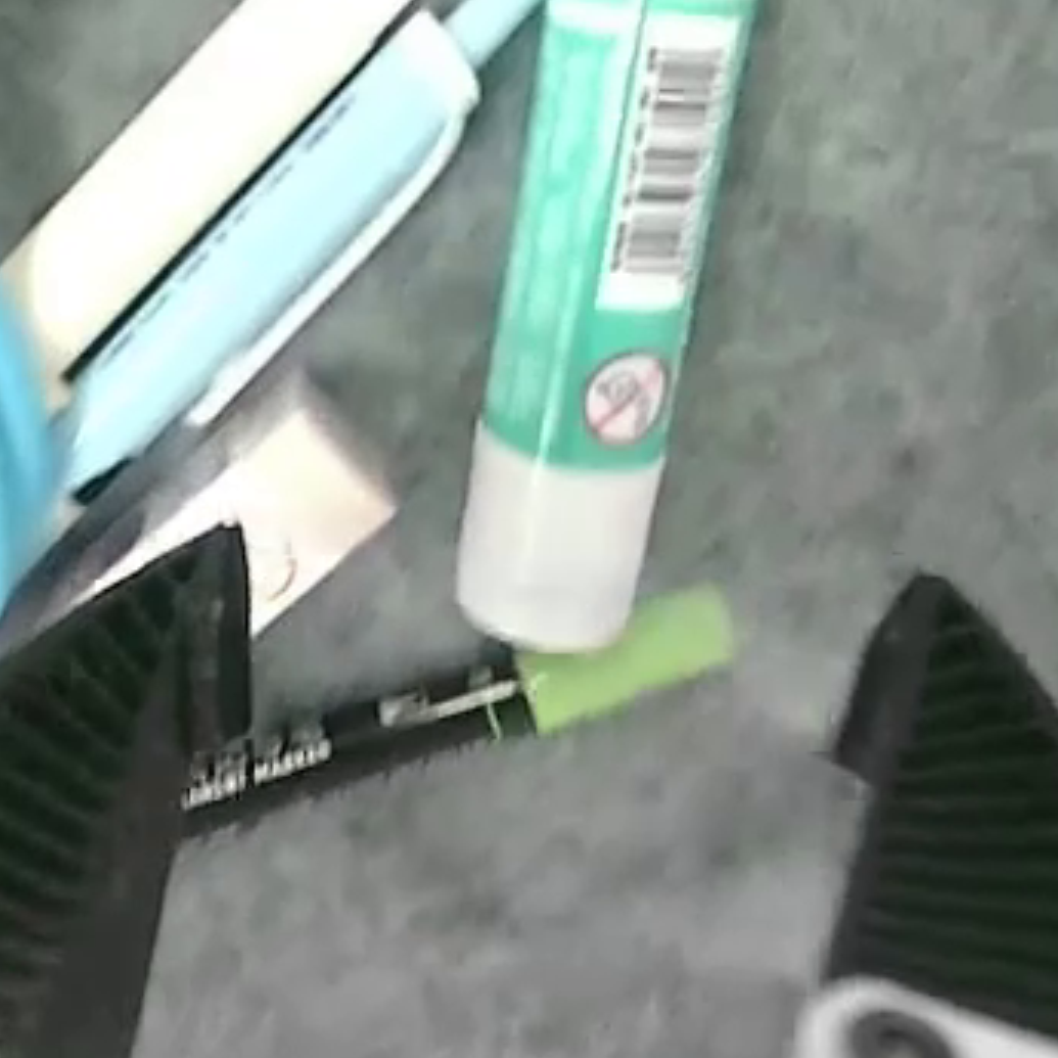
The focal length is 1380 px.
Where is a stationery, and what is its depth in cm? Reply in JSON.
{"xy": [633, 210], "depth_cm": 13.9}
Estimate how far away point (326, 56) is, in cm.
14.0
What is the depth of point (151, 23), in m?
0.144
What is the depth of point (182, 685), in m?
0.118
